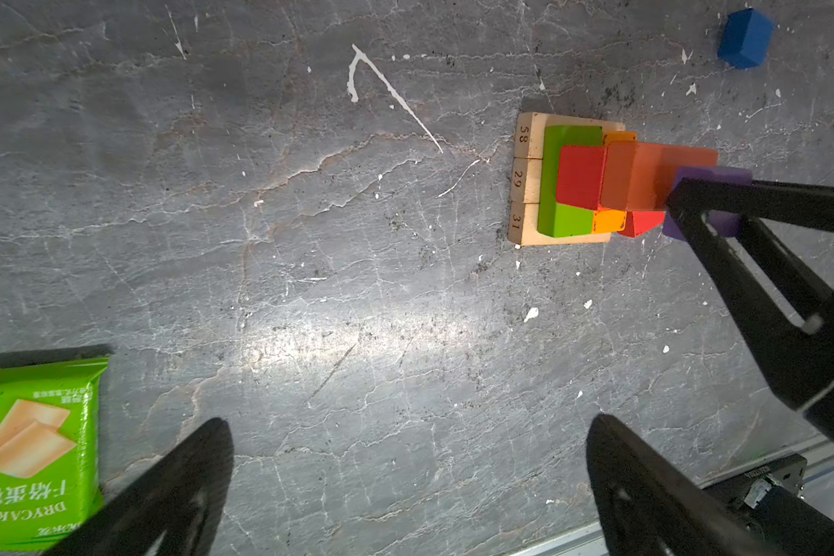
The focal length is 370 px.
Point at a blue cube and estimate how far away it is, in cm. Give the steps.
Position in the image: (748, 27)
Edges: (724, 32), (768, 44)
Span in pixels = sqrt((768 - 724)**2 + (44 - 32)**2) = 46 px
Real span ~ 3.4 cm
Distance from the camera = focal length * real span / span in pixels = 370 * 3.4 / 46 = 27.3 cm
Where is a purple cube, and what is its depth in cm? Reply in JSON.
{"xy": [697, 172], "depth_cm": 15.7}
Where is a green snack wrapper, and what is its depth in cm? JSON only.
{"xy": [24, 413], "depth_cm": 15.1}
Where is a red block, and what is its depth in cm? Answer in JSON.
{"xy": [581, 163], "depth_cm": 19.0}
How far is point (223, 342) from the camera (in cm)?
18.7
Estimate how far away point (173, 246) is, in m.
0.170
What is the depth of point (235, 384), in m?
0.193
